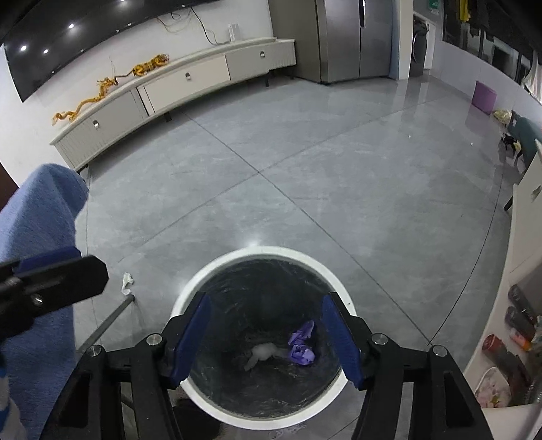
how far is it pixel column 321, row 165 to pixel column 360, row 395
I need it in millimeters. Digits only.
770
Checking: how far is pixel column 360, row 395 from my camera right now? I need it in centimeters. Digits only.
34.8
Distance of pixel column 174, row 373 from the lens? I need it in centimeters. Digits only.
5.8
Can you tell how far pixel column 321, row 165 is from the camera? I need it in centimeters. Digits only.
82.4
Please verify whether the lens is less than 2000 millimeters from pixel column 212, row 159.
yes
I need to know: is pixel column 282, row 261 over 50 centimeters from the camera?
no
